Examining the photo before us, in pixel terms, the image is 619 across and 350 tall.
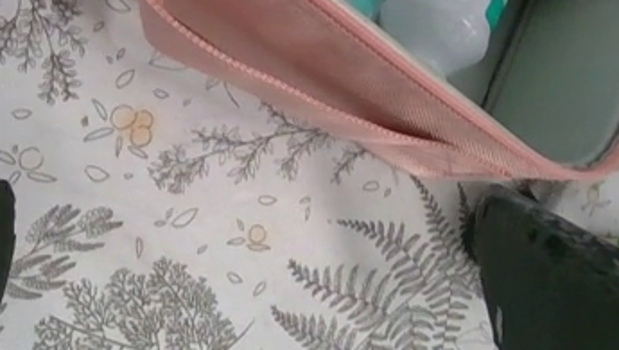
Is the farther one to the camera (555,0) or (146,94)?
(555,0)

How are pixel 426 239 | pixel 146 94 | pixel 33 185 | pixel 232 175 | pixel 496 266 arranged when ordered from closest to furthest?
pixel 496 266 → pixel 33 185 → pixel 146 94 → pixel 232 175 → pixel 426 239

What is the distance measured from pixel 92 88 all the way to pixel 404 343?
0.18 m

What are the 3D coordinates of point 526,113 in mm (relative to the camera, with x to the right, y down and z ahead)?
(93, -27, 338)

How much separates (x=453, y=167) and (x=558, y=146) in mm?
43

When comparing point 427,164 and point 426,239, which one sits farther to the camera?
point 426,239

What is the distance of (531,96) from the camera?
343 millimetres

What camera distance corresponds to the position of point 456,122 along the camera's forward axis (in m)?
0.26

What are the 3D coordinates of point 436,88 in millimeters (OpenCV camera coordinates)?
(41, -28, 251)

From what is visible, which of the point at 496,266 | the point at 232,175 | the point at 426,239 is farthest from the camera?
the point at 426,239

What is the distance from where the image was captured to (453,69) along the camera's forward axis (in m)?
0.31

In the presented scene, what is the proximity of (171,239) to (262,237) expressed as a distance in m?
0.04

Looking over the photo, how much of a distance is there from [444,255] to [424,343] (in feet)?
0.13

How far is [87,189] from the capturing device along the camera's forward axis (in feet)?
0.90

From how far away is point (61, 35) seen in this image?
26.7 centimetres

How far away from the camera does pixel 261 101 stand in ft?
1.02

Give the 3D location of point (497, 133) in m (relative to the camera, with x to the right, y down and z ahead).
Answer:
(0.062, -0.014, 0.261)

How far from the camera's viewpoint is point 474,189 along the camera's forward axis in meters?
0.37

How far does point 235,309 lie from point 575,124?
5.99 inches

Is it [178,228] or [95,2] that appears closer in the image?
[95,2]

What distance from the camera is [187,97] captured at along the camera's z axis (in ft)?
0.96

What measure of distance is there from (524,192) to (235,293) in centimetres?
16.2

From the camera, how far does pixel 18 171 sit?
0.26 m
